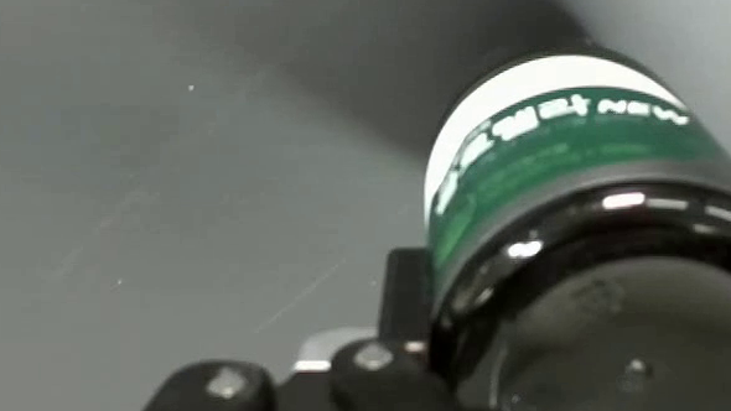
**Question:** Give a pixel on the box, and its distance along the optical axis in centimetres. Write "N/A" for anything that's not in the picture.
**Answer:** N/A

